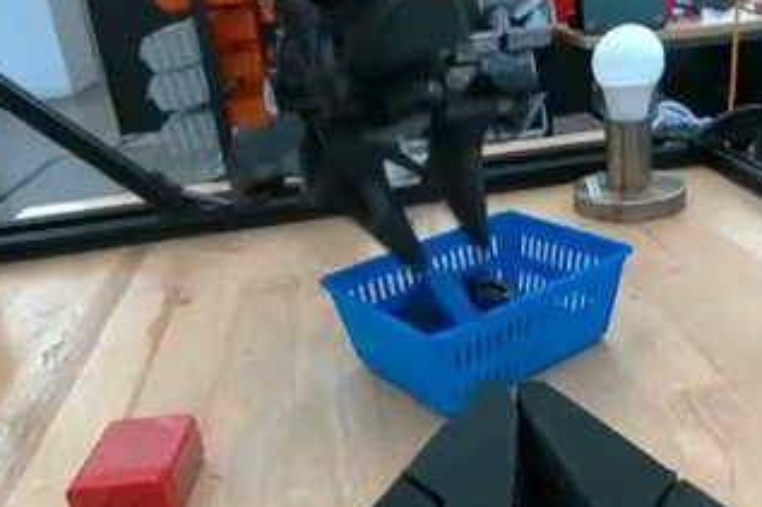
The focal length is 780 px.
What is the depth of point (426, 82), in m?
0.407
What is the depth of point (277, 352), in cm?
49.8
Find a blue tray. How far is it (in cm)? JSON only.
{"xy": [566, 251], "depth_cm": 48.8}
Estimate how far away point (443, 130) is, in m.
0.425
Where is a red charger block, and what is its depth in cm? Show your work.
Position in the image: (128, 491)
Edges: (73, 480), (200, 469)
Size in pixels = sqrt((200 - 73)^2 + (480 - 469)^2) = 127 px
True size: about 5.7 cm
Depth = focal length * true size / size in pixels = 780 * 5.7 / 127 = 35.0 cm
